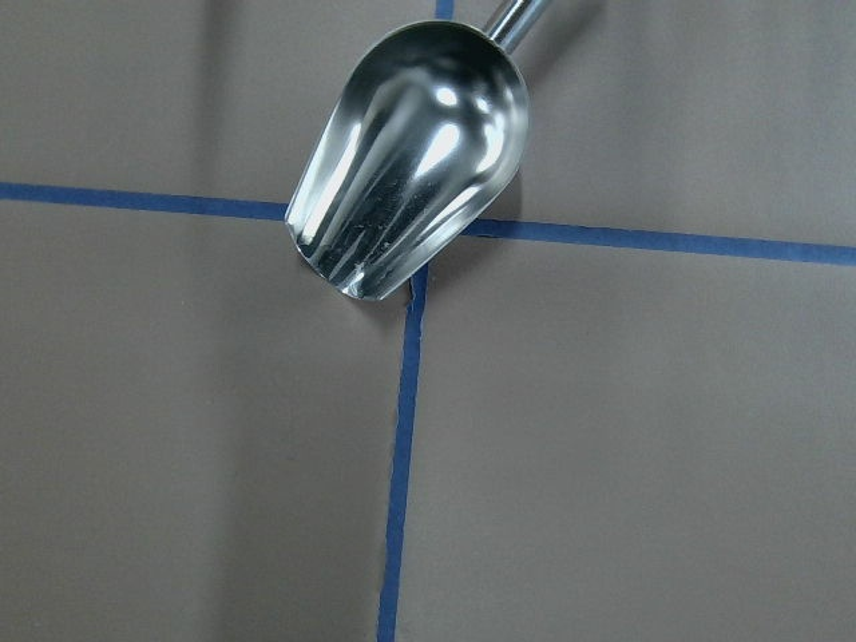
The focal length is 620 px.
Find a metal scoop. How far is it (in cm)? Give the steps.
Location: (420, 146)
Endpoints: (349, 295), (478, 30)
Span in pixels = sqrt((478 - 349)**2 + (295 - 30)**2) = 295 px
Actual span ~ 14.9 cm
Depth = focal length * actual span / span in pixels = 620 * 14.9 / 295 = 31.3 cm
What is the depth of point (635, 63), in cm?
34.1
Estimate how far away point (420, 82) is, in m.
0.319
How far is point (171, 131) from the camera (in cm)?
35.7
